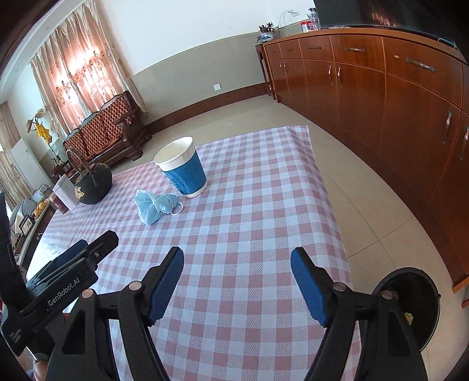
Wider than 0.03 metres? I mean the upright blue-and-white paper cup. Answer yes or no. Yes
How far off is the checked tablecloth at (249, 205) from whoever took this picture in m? 0.251
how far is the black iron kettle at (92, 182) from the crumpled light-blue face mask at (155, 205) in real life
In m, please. 0.310
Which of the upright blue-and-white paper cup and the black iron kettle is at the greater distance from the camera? black iron kettle
